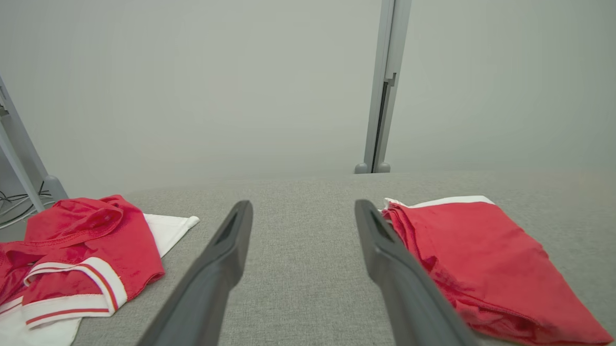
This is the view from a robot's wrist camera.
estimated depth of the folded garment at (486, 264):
21.1 centimetres
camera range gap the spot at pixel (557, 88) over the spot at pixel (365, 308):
51.1 centimetres
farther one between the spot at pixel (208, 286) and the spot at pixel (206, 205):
the spot at pixel (206, 205)
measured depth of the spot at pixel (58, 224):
31.4 centimetres
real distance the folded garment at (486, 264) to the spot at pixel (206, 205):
35.9 centimetres
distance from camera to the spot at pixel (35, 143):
71.8 centimetres
